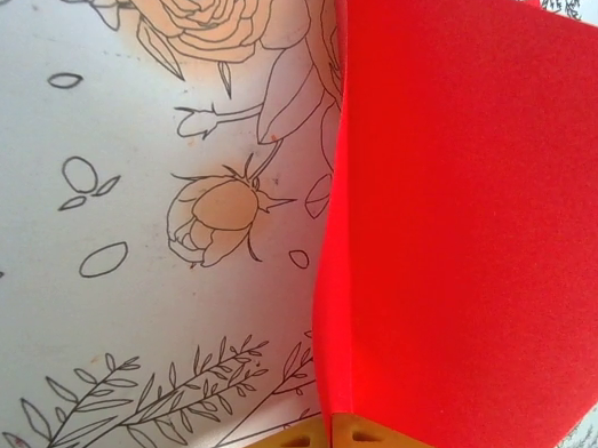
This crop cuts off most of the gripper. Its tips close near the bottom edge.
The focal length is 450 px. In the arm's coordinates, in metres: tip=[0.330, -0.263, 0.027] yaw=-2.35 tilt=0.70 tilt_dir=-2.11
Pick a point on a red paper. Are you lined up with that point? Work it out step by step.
Red paper: pixel (508, 248)
Spot straight below the gripper: (283, 402)
Error right in the picture ≈ 0.040 m
Error up in the picture ≈ 0.037 m
Picture right, in the arm's axes = (cos(yaw), sin(yaw)) = (cos(-2.35), sin(-2.35)) = (-0.703, -0.711)
Picture up, in the arm's axes = (-sin(yaw), cos(yaw)) = (0.711, -0.703)
Move = error right * picture right + error up * picture up = 0.040 * (-0.703, -0.711) + 0.037 * (0.711, -0.703) = (-0.002, -0.054) m
Target = tip + move = (0.330, -0.263) + (-0.002, -0.054) = (0.328, -0.317) m
Distance to move = sqrt((-0.002)^2 + (-0.054)^2) = 0.054 m
Lined up (within 0.02 m)? 0.054 >= 0.02, so no
